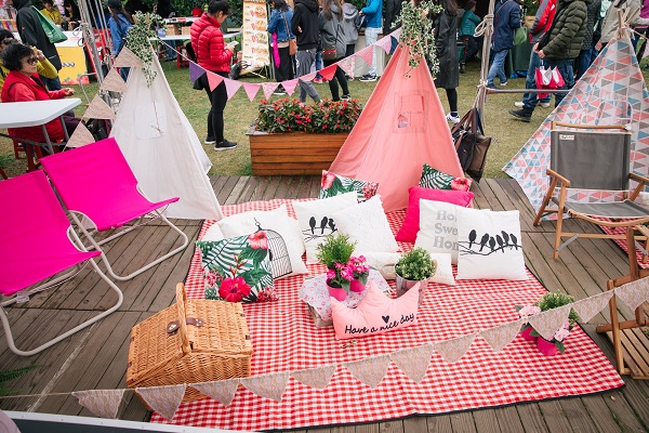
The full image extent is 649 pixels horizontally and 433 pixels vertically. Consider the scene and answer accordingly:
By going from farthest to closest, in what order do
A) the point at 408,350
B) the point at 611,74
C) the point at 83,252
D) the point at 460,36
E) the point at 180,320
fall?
1. the point at 460,36
2. the point at 611,74
3. the point at 83,252
4. the point at 180,320
5. the point at 408,350

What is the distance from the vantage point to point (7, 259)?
11.0 ft

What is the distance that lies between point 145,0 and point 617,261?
42.5 ft

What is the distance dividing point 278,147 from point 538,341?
3567mm

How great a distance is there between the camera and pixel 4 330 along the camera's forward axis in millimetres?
3160

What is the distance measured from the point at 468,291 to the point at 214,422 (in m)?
2.08

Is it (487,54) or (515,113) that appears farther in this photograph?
(515,113)

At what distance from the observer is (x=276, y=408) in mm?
2695

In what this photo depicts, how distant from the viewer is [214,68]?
5.90 meters

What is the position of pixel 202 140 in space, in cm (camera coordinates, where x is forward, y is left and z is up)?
(688, 181, 113)

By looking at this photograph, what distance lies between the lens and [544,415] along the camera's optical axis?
2.66 m

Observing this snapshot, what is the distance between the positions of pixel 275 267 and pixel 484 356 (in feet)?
5.47

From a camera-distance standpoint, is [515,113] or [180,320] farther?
[515,113]

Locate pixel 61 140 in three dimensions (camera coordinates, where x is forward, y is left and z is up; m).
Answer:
(5.51, 3.13, 0.91)

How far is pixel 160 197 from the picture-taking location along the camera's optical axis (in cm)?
479

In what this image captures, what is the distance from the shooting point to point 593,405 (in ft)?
8.93

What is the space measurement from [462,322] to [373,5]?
7579 mm

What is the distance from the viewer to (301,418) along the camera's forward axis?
264 centimetres

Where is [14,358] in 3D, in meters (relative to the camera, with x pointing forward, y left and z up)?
(3.16, 2.11, -0.97)

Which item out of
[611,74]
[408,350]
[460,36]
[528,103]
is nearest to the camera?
[408,350]

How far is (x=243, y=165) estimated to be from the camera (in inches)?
239

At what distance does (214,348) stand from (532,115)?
22.6 ft

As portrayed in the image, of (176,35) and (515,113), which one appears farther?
(176,35)
